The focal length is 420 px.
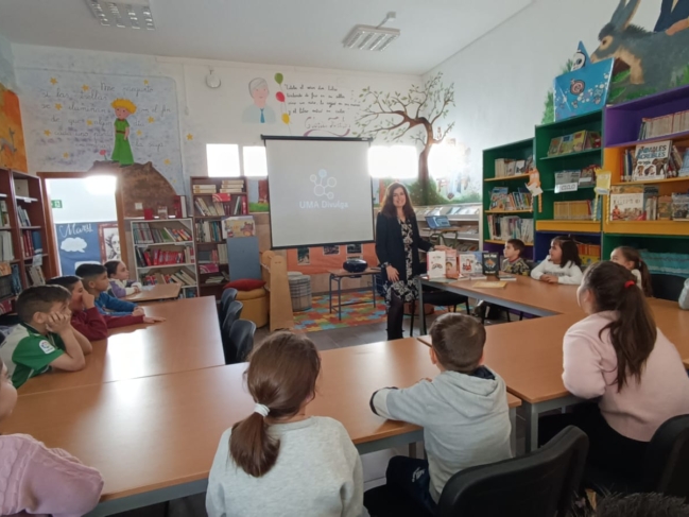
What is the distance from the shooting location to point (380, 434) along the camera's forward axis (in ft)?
4.04

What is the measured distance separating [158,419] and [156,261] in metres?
5.10

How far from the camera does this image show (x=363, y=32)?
524 cm

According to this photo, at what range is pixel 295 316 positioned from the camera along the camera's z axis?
18.7ft

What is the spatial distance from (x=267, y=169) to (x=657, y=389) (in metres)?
5.50

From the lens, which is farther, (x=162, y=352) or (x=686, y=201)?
(x=686, y=201)

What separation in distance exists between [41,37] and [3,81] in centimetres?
72

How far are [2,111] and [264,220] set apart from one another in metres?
3.39

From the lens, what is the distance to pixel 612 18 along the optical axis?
13.0 ft

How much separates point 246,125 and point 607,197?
4.92 metres

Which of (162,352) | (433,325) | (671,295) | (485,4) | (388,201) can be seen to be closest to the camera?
(433,325)

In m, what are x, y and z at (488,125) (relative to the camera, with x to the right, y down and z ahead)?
(1.99, -1.82, 5.73)

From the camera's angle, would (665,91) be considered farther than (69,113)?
No

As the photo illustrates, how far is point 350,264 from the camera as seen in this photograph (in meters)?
5.91

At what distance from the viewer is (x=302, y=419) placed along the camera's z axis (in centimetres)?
101

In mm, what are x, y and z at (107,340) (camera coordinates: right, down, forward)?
(-1349, 467, 2410)

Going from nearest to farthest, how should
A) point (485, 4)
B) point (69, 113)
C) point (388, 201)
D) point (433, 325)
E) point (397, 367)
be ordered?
point (433, 325) → point (397, 367) → point (388, 201) → point (485, 4) → point (69, 113)

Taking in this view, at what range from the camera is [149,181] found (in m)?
6.04

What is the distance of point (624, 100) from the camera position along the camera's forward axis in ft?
12.8

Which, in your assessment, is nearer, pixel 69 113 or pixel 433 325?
pixel 433 325

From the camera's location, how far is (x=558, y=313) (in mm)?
2488

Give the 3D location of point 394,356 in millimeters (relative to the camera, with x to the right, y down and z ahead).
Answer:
(225, 438, 1877)

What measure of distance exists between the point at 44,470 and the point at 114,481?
7.0 inches
